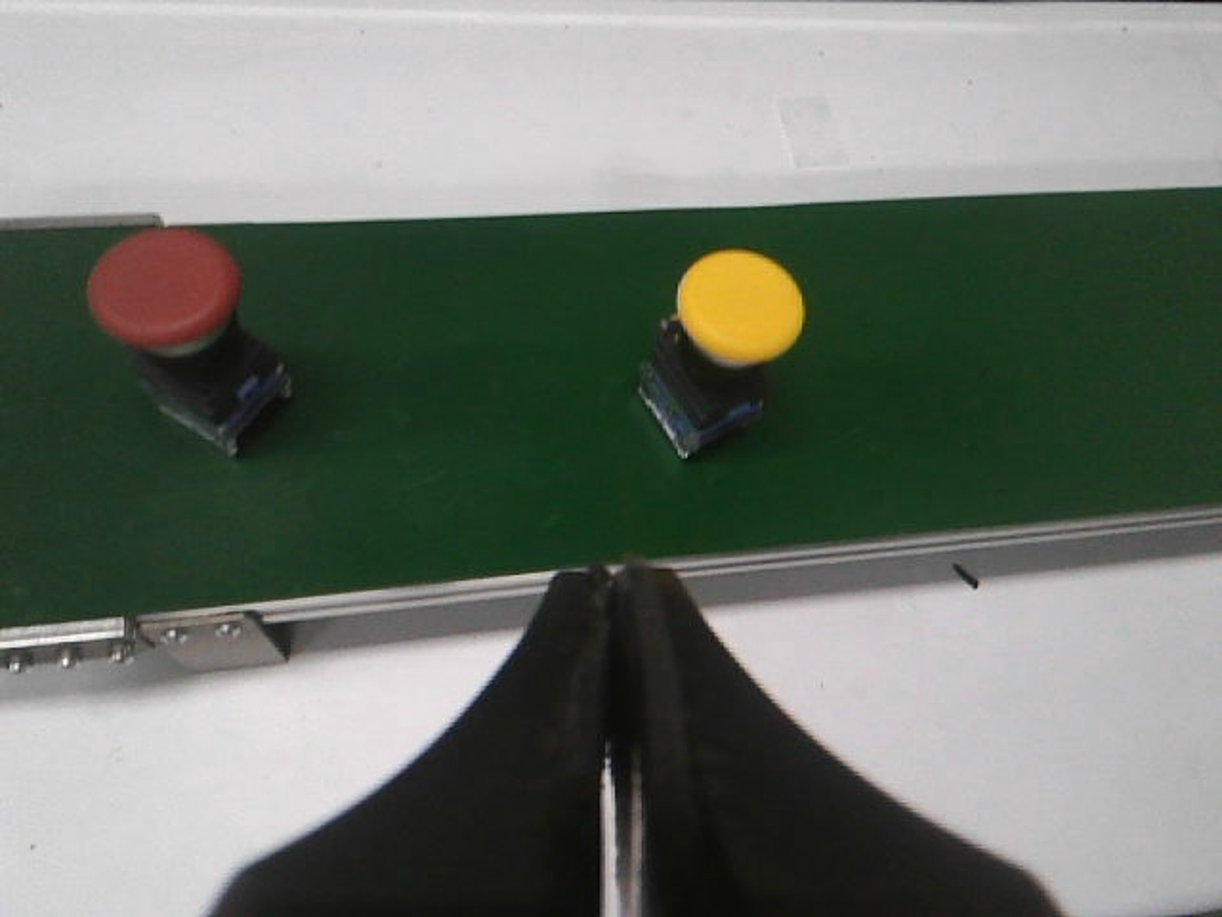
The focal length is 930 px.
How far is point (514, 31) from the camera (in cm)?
50.3
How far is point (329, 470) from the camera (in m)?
0.313
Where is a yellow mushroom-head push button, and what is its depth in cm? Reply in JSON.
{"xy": [739, 316], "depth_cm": 26.4}
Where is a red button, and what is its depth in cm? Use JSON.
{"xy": [163, 287], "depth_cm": 24.9}
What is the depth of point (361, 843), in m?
0.061
